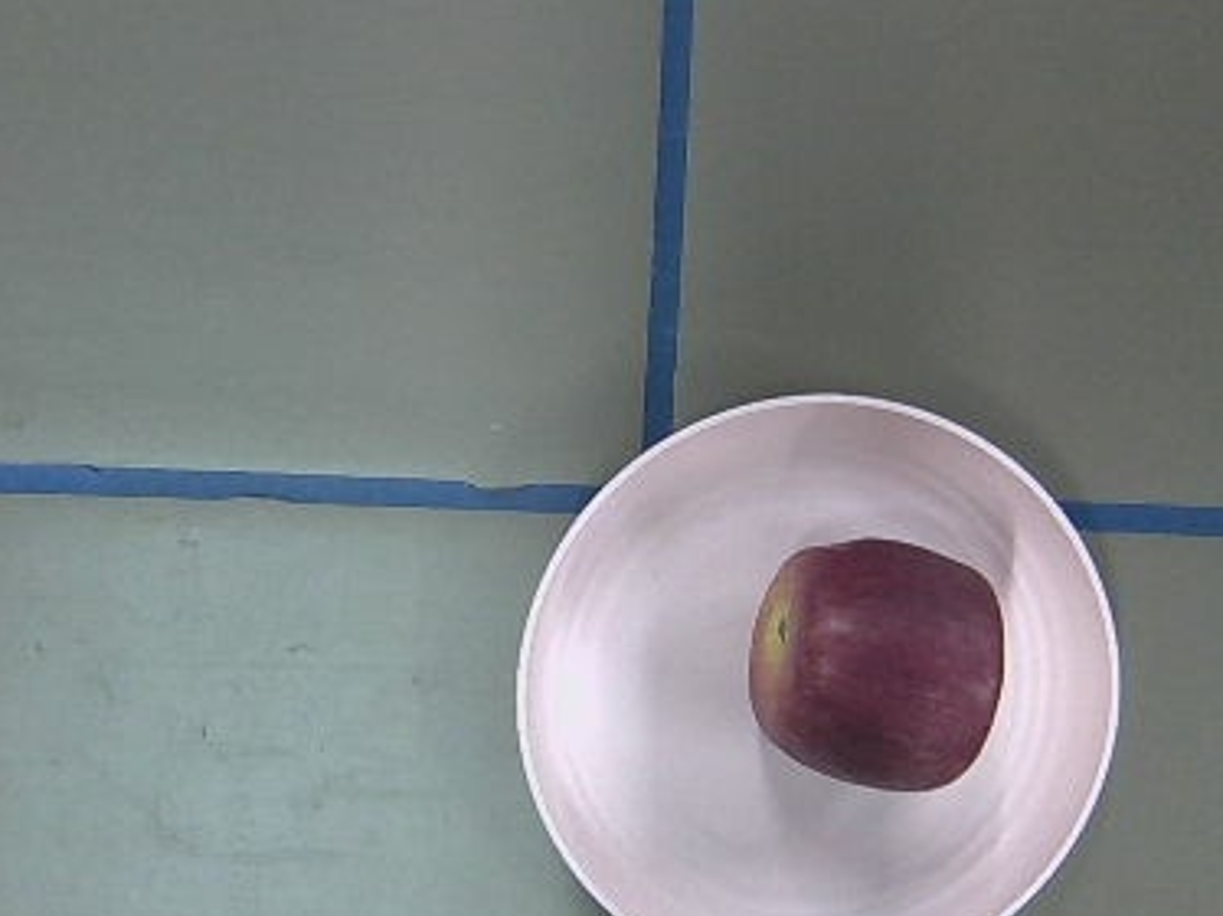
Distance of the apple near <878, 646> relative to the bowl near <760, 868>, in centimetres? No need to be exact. Around 12 cm, point to point.
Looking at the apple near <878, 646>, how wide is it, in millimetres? Probably around 80 mm.
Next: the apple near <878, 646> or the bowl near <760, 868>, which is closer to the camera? Going with the apple.
